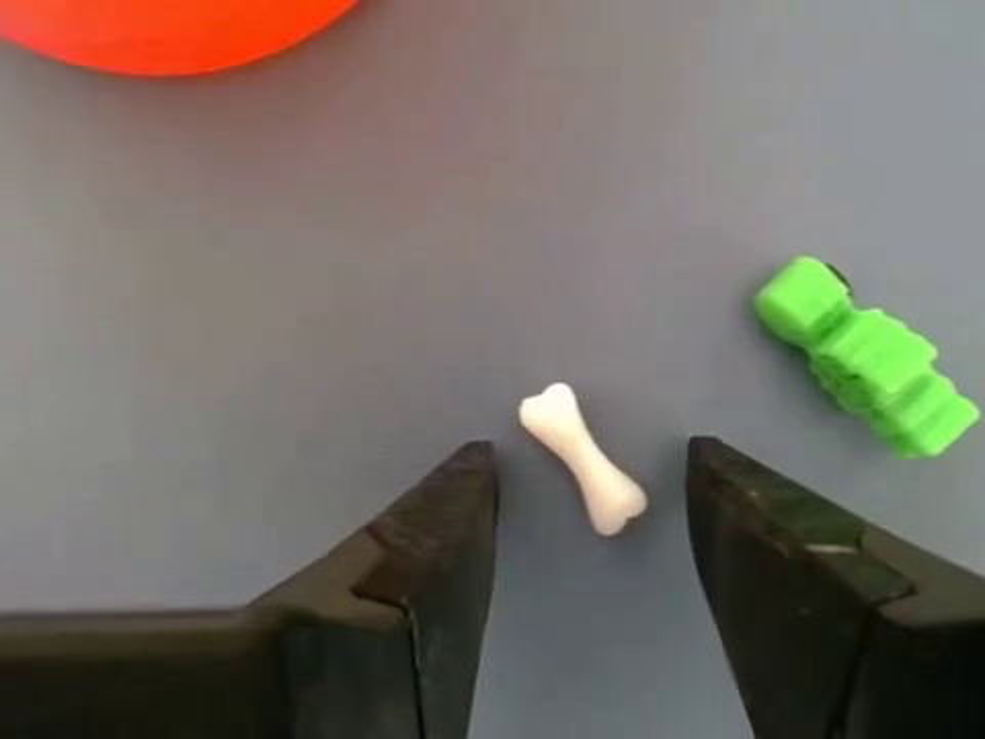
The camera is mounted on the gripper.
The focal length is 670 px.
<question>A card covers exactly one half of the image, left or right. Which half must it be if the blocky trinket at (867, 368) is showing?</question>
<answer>Left</answer>
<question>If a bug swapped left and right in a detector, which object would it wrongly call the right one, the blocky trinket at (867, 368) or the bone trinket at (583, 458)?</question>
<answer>The bone trinket</answer>
